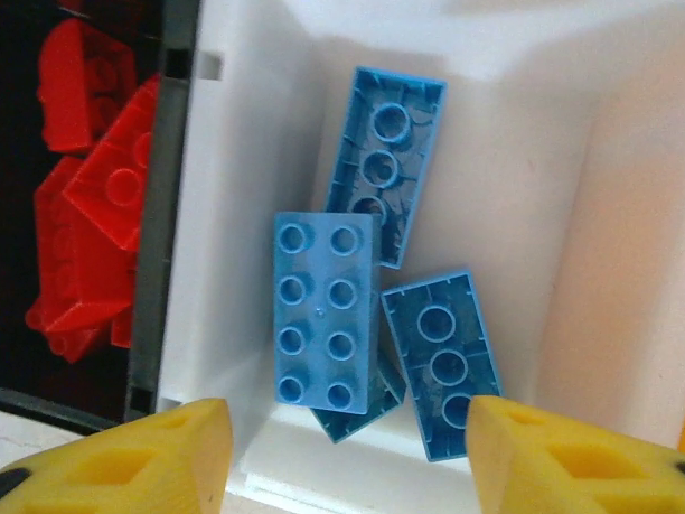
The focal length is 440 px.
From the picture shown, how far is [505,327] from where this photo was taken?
0.167m

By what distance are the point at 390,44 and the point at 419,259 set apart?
7.8 centimetres

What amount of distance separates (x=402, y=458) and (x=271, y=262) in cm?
8.9

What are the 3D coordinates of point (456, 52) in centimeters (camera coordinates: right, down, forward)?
(3.7, -6.8, 14.4)

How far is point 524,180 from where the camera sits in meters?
0.160

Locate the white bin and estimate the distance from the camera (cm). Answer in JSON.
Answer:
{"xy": [514, 152], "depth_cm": 16.0}

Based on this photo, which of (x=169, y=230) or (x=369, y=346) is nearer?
(x=169, y=230)

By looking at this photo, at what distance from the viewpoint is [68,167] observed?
0.176 metres

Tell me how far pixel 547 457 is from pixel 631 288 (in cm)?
6.3

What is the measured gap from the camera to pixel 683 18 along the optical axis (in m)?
0.097

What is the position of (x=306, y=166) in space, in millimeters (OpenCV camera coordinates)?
(-13, -34, 163)

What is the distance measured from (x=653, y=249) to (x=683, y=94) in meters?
0.036

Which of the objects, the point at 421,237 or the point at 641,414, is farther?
the point at 421,237

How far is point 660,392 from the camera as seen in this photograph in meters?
0.092

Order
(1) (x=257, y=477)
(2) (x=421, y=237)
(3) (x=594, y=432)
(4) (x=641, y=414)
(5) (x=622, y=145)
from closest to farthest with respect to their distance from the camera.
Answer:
1. (3) (x=594, y=432)
2. (4) (x=641, y=414)
3. (5) (x=622, y=145)
4. (1) (x=257, y=477)
5. (2) (x=421, y=237)

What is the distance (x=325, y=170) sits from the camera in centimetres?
17.5

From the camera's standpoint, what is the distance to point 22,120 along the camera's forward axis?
18.0 cm

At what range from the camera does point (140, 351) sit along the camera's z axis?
0.117 meters
